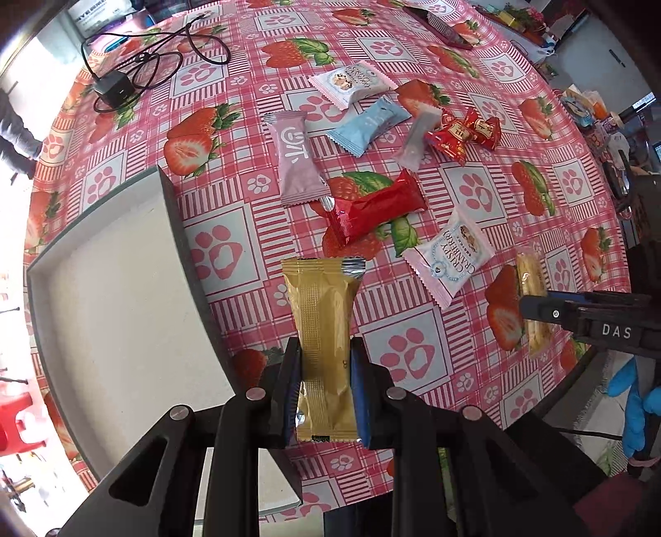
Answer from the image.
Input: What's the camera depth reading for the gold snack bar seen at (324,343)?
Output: around 4.4 inches
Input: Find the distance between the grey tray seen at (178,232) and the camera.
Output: around 6.3 inches
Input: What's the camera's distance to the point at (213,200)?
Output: around 7.4 inches
